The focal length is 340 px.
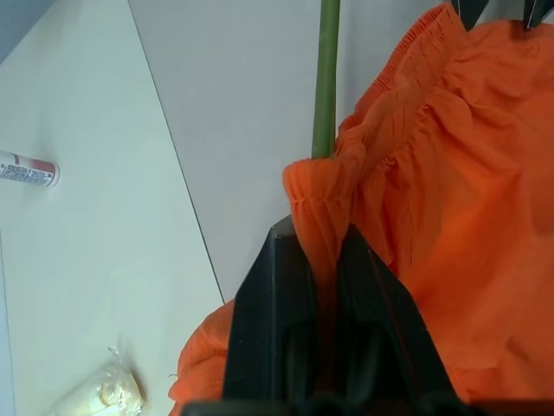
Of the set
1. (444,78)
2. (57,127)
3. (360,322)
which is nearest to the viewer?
(360,322)

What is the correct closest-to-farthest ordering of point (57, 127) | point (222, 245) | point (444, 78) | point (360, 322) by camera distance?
point (360, 322), point (444, 78), point (222, 245), point (57, 127)

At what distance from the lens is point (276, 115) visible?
328mm

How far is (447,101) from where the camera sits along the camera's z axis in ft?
0.574

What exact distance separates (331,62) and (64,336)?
1.612ft

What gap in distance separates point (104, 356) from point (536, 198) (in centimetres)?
43.4

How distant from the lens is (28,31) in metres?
0.600

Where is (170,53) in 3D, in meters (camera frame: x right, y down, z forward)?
(-0.131, -0.191, 0.416)

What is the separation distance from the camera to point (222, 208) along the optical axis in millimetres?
343

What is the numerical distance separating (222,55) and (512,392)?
37.7cm

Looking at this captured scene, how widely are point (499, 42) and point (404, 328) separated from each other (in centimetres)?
20.1

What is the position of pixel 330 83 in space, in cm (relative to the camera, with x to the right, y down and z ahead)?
(1.2, -3.0, 8.1)

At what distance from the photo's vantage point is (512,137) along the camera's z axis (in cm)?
17.5

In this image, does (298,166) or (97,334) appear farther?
(97,334)

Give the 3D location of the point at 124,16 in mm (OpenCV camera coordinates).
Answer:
(-216, -270, 473)

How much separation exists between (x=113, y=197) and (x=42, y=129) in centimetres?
22.2

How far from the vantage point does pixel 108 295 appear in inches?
15.80

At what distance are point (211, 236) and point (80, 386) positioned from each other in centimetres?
23.7

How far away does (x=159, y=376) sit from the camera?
0.349 m

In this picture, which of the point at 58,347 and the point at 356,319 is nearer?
the point at 356,319

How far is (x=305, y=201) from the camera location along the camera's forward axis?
0.067 m

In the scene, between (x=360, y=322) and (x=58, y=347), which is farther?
(x=58, y=347)

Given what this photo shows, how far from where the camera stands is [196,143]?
0.372 m
